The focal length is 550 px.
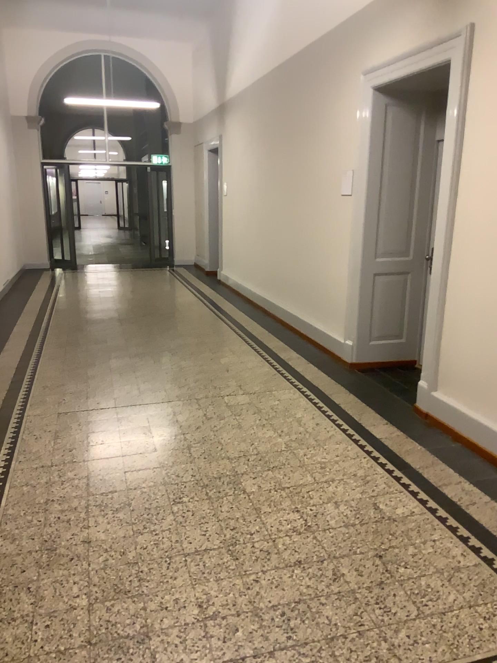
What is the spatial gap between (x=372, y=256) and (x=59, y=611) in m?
3.63

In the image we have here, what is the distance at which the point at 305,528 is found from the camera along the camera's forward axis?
2.56m

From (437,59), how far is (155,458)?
311cm

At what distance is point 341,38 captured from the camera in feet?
16.0

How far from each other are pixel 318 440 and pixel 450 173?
6.24 feet

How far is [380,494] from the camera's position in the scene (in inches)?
112

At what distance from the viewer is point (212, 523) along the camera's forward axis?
102 inches

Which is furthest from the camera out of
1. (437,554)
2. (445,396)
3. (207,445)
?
(445,396)

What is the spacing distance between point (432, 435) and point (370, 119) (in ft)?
8.38

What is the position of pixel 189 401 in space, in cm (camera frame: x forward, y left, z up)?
(410, 44, -58)

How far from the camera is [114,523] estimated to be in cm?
258

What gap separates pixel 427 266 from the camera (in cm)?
493

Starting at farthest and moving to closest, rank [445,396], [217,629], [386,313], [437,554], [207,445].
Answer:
[386,313]
[445,396]
[207,445]
[437,554]
[217,629]

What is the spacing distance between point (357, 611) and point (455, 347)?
201 centimetres

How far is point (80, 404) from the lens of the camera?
4.02 m

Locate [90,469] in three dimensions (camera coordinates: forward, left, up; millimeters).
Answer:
(3092, 886, -816)

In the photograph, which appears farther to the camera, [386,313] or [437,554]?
[386,313]

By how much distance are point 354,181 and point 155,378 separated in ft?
7.76

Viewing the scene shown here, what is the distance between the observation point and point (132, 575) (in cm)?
223

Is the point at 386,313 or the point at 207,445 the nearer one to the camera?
the point at 207,445

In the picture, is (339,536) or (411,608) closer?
(411,608)

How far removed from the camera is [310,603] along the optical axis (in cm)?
209

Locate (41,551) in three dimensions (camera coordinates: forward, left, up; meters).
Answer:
(2.38, 0.89, -0.99)
